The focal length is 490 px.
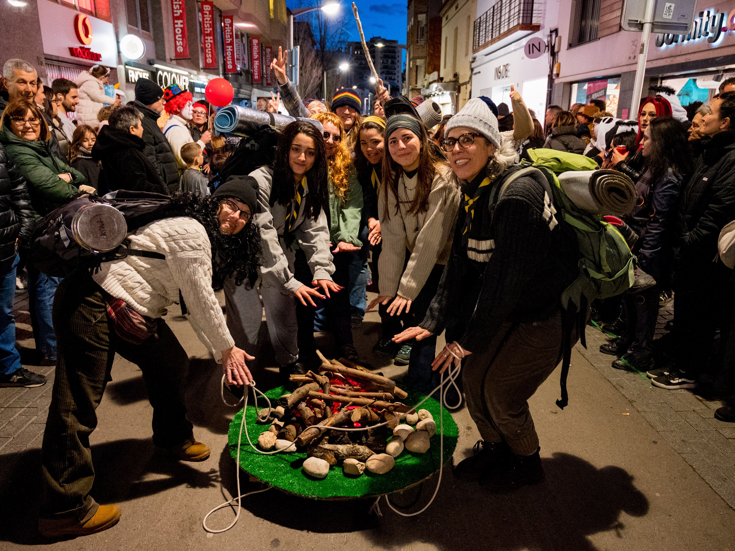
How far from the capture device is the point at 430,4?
35.7m

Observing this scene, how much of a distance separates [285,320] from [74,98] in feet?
15.0

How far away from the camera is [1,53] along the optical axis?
8.20 meters

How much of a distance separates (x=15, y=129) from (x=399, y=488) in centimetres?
382

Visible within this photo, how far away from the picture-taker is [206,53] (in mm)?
18532

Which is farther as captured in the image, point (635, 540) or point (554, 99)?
point (554, 99)

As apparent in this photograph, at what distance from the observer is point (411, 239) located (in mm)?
3572

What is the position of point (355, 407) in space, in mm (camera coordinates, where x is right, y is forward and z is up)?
(-69, 2997, -814)

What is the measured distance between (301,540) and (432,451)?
2.77 feet

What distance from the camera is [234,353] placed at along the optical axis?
249 centimetres

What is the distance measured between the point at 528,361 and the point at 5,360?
12.4ft

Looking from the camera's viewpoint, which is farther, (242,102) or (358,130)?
(242,102)

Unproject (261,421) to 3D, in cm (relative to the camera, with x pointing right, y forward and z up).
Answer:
(-64, 298, -89)

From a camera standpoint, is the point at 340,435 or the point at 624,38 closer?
the point at 340,435

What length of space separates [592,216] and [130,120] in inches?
148

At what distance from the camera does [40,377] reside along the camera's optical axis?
12.7 ft

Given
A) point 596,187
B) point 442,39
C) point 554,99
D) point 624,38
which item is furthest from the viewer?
point 442,39

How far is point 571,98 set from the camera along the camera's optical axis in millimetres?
14096

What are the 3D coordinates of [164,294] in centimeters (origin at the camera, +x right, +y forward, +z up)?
(-99, 240, -9)

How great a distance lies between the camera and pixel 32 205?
12.7ft

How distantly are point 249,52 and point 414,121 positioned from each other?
28336mm

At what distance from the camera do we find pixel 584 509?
2.62 meters

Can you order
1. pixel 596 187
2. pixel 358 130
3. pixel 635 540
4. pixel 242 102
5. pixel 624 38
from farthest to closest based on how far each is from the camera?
pixel 242 102 → pixel 624 38 → pixel 358 130 → pixel 635 540 → pixel 596 187
